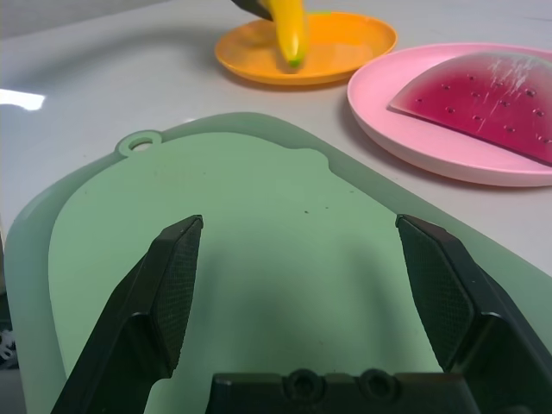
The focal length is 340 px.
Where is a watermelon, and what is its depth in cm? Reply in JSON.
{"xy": [484, 90], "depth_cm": 24.5}
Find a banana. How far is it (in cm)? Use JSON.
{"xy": [288, 29], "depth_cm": 32.7}
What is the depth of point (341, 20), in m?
0.399
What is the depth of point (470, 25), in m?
0.397
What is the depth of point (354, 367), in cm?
14.7
